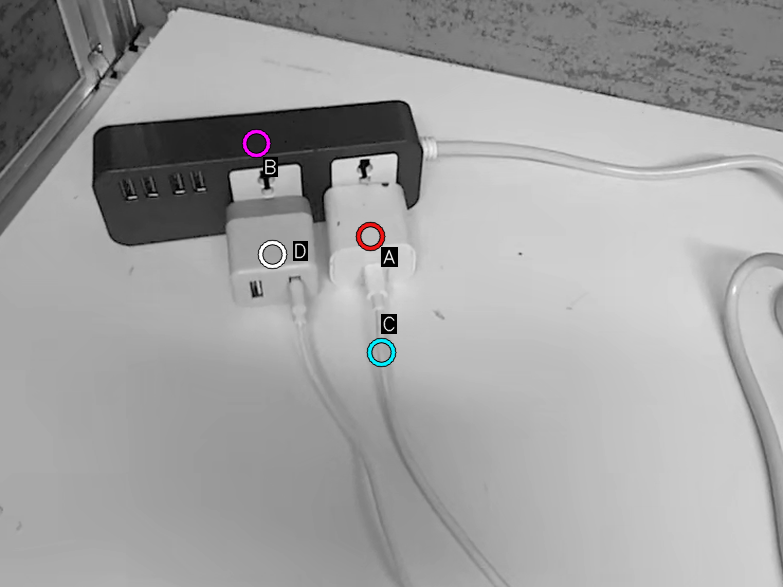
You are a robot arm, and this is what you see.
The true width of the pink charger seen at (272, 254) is 1.6 inches.
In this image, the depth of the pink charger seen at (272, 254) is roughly 13.3 inches.
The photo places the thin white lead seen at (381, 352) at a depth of 13.3 inches.
